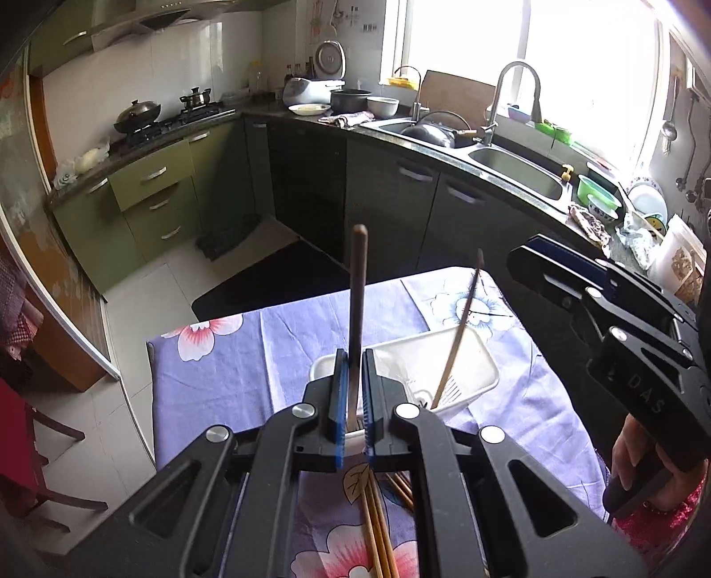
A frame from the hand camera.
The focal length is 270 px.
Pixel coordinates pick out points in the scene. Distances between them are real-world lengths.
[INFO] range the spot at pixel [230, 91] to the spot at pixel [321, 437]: 236 centimeters.
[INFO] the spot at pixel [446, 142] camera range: 92 centimeters.
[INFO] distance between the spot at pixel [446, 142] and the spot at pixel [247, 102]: 146 centimeters.
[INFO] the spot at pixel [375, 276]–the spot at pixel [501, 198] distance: 73 centimeters.
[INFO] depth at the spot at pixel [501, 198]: 65 centimeters.
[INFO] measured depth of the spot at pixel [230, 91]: 154 centimeters.
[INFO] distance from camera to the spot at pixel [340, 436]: 7 centimeters.
